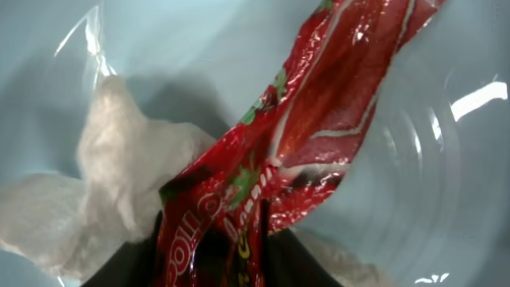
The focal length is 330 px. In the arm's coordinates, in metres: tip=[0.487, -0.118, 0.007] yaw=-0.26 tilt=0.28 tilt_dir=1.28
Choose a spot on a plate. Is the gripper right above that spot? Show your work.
Plate: at (174, 6)
Spot straight below the gripper: (213, 227)
Gap right in the image ~ -0.010 m
Gap up in the image ~ 0.061 m
Image right, in the arm's axes = (cos(yaw), sin(yaw)) = (cos(-0.26), sin(-0.26)) = (0.966, -0.257)
Image up, in the arm's axes = (-sin(yaw), cos(yaw)) = (0.257, 0.966)
Move = gap right * image right + gap up * image up = -0.010 * (0.966, -0.257) + 0.061 * (0.257, 0.966) = (0.006, 0.061) m
New position = tip + move = (0.487, -0.118) + (0.006, 0.061) = (0.493, -0.057) m
Length of the move = sqrt(0.006**2 + 0.061**2) = 0.061 m
Lined up (within 0.02 m)? 0.061 >= 0.02, so no
